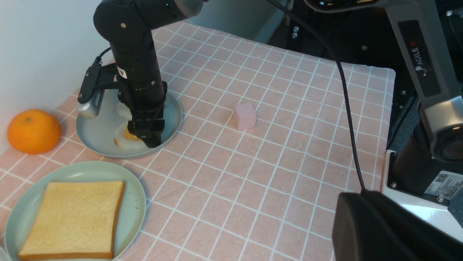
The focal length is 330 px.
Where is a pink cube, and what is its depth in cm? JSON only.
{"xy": [245, 116], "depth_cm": 62.7}
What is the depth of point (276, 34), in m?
1.969
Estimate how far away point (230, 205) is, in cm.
53.0
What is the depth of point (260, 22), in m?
1.761
